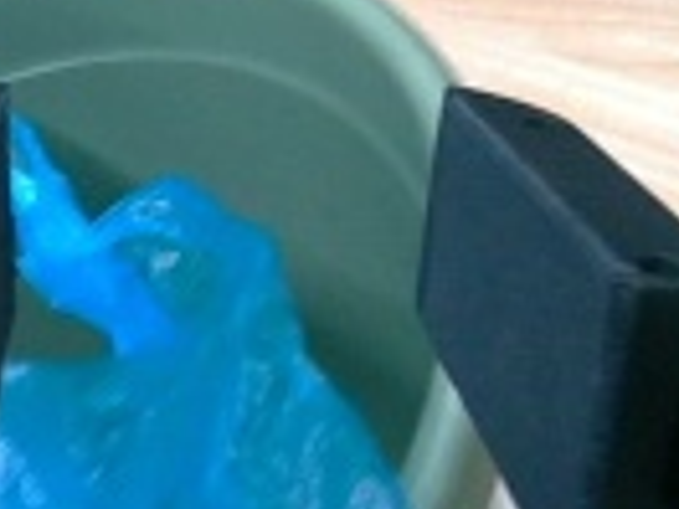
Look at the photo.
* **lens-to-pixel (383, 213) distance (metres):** 0.24
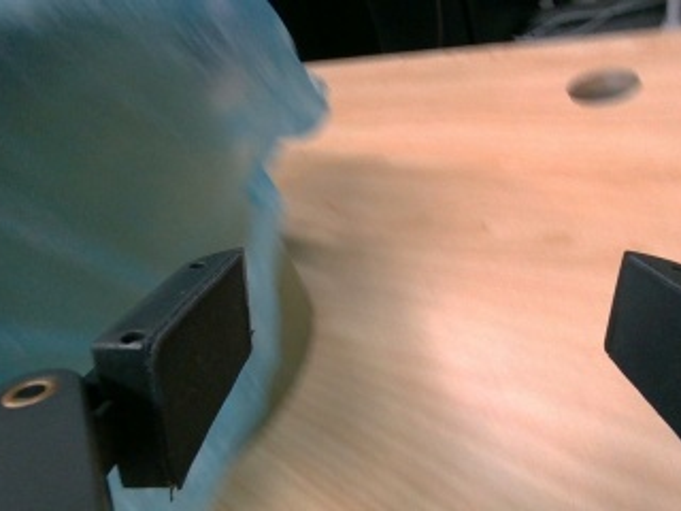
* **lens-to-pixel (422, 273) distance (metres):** 0.27
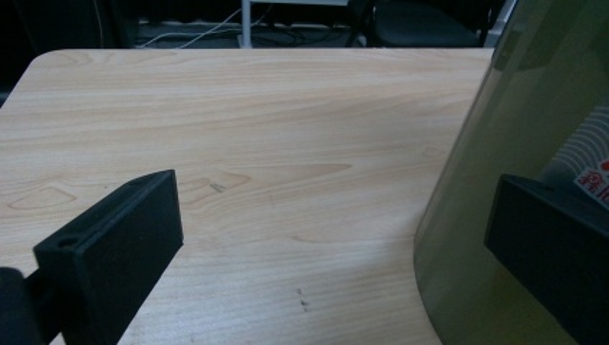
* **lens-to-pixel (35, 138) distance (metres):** 0.21
